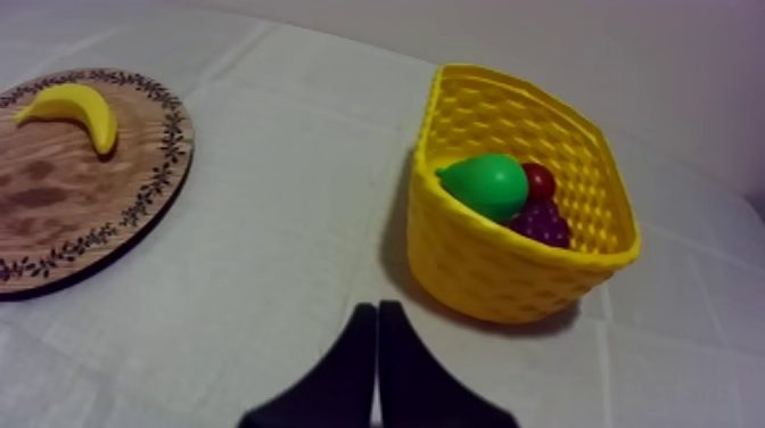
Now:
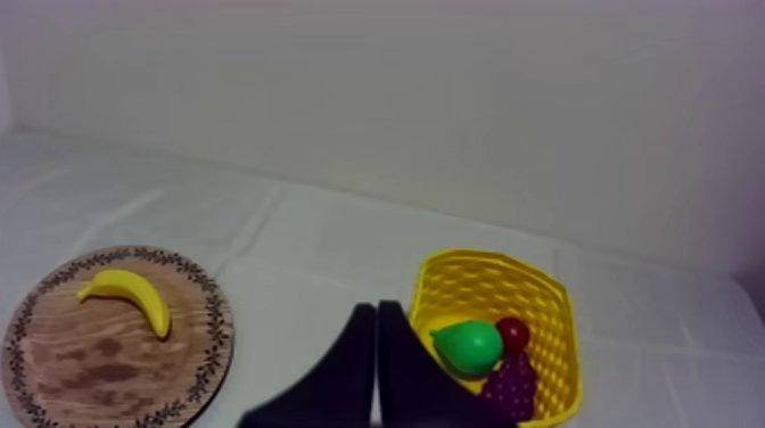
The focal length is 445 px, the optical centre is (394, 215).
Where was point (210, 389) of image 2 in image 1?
[151, 211]
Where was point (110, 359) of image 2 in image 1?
[38, 182]
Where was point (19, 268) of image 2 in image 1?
out of view
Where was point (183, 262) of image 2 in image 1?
[145, 82]
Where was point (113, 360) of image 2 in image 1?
[40, 183]
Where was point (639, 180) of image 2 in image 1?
[662, 63]
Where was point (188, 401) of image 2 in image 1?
[121, 225]
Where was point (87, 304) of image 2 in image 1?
[24, 128]
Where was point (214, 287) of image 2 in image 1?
[177, 104]
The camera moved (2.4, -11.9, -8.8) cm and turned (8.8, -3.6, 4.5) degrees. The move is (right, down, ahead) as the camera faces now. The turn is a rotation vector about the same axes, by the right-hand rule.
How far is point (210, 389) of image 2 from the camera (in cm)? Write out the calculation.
In image 1: (151, 211)
Lens distortion: too large to triangulate
Estimated depth ≈ 39.7 cm
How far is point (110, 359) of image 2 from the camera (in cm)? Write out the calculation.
In image 1: (38, 182)
Lens distortion: too large to triangulate
Estimated depth ≈ 40.2 cm
